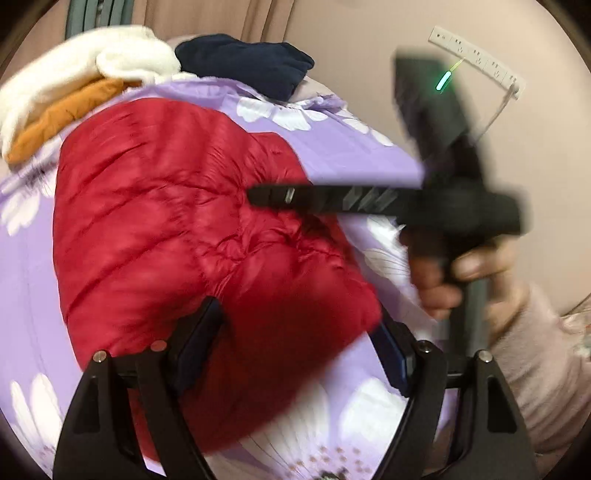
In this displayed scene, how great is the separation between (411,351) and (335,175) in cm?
32.4

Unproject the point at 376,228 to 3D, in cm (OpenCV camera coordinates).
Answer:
(11.2, -1.9, 30.4)

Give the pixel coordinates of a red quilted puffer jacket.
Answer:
[177,222]

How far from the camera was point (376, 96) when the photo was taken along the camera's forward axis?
0.917 m

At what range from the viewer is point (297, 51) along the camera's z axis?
1.452ft

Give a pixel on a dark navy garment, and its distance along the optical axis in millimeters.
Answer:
(248, 62), 388 millimeters

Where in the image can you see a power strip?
[477,55]

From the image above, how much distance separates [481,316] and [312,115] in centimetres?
53.0

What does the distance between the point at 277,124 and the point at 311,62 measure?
254 millimetres

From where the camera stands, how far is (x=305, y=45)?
101.5cm

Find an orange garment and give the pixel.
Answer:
[62,114]

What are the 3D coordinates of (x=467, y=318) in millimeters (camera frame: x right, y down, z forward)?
(104, 47, 104)

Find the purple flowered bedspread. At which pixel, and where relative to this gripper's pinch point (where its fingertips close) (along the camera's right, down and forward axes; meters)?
(351,147), offset (0.116, -0.233, 0.310)

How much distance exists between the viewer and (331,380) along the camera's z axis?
16.7cm

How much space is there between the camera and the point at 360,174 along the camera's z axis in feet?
1.270

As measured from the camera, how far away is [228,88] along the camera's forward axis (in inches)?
16.07

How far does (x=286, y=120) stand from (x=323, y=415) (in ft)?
1.660

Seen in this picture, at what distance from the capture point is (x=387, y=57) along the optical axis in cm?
75.3

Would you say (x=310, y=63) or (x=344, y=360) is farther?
(x=310, y=63)

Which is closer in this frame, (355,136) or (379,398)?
(379,398)

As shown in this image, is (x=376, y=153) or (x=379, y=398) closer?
(x=379, y=398)

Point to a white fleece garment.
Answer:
[81, 70]

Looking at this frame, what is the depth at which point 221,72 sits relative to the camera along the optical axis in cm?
38.7
